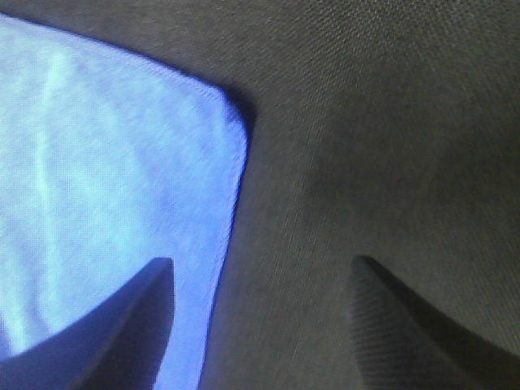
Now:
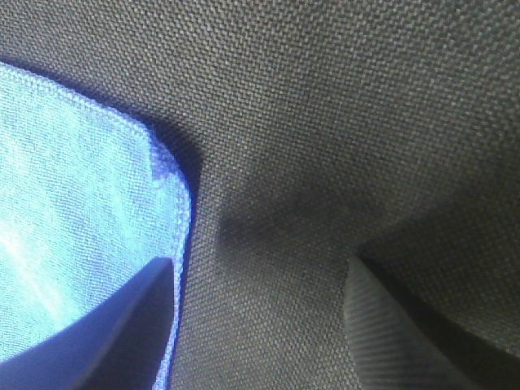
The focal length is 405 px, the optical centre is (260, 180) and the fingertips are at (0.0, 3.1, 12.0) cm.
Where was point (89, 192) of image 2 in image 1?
[164, 143]
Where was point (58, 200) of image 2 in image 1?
[139, 149]
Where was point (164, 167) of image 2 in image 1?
[229, 119]
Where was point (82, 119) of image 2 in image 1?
[165, 86]
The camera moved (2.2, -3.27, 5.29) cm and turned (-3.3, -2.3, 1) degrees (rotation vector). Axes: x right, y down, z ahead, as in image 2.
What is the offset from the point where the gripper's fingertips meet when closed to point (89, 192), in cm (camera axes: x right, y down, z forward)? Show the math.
In image 1: (164, 143)
Lens distortion: small
With the camera's turn undone = (164, 143) rotated by (3.3, 2.3, -1) degrees = (180, 121)
Shift in x = 180 - 89 = 91 px
Pixels from centre = 180 - 260 = -80 px
Depth = (focal length × move right - pixels from centre × move ahead) / shift = (405 × 2.2 - (-80) × 5.29) / 91 = (891 - (-423.2)) / 91 = 1314.2 / 91 = 14.4 cm
Right of the camera = (x - centre x) × depth / focal length = (89 - 260) × 14.4 / 405 = -6.1 cm
Down from the camera = (y - centre y) × depth / focal length = (192 - 180) × 14.4 / 405 = 0.4 cm
Offset = (right, down, depth) - fingertips = (-6.1, 0.4, 14.4) - (0.0, 3.1, 12.0) = (-6.1, -2.7, 2.4) cm
If I closed now, would that point be between the fingertips? no
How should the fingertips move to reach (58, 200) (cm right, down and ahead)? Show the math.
In image 1: (139, 149)
Lens distortion: small
With the camera's turn undone = (139, 149) rotated by (3.3, 2.3, -1) degrees = (155, 128)
Shift in x = 155 - 58 = 97 px
Pixels from centre = 155 - 260 = -105 px
Depth = (focal length × move right - pixels from centre × move ahead) / shift = (405 × 2.2 - (-105) × 5.29) / 97 = (891 - (-555.45)) / 97 = 1446.45 / 97 = 14.9 cm
Right of the camera = (x - centre x) × depth / focal length = (58 - 260) × 14.9 / 405 = -7.4 cm
Down from the camera = (y - centre y) × depth / focal length = (200 - 180) × 14.9 / 405 = 0.7 cm
Offset = (right, down, depth) - fingertips = (-7.4, 0.7, 14.9) - (0.0, 3.1, 12.0) = (-7.4, -2.4, 2.9) cm
If I closed now, would that point be between the fingertips? no
